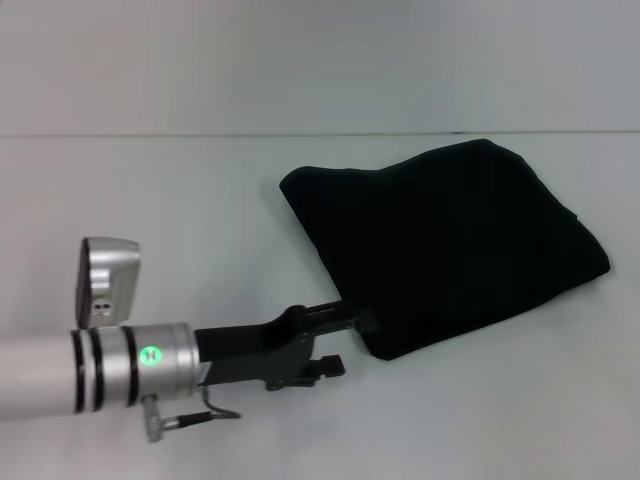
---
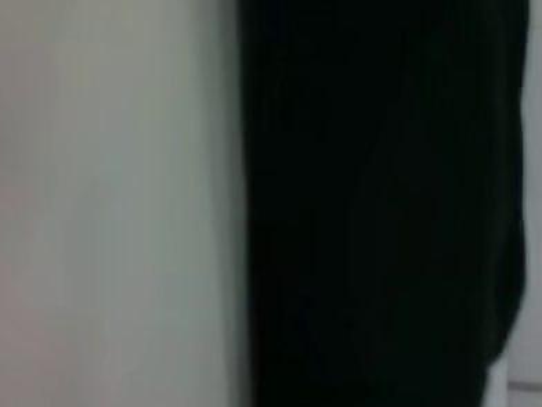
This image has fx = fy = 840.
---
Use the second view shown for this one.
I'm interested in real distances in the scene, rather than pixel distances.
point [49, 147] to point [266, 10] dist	106 millimetres.
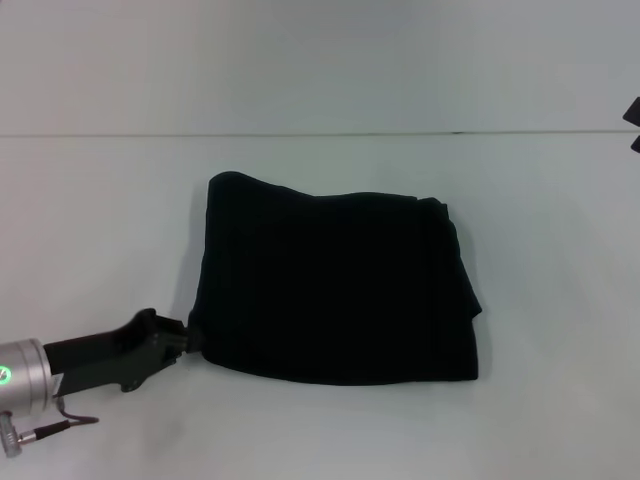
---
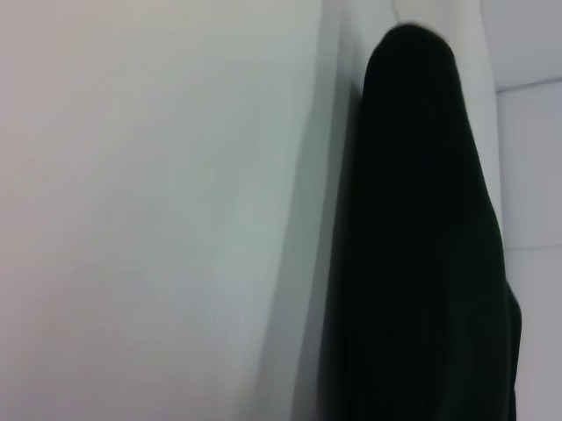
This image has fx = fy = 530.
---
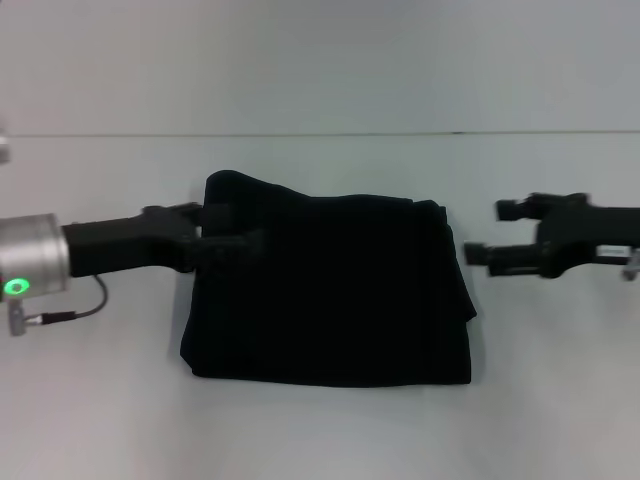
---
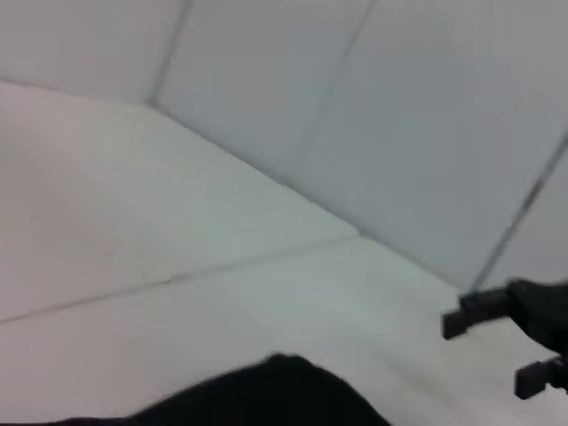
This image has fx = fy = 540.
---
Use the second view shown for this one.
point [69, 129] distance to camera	164 millimetres.
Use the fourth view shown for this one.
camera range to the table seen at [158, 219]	142 millimetres.
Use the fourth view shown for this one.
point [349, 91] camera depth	288 millimetres.
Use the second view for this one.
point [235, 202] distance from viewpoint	235 millimetres.
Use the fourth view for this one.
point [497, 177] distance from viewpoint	1014 millimetres.
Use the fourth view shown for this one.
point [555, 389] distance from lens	846 millimetres.
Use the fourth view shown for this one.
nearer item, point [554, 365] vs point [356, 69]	Point [356, 69].
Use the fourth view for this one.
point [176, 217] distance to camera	148 millimetres.
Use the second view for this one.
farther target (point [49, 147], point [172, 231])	Point [172, 231].
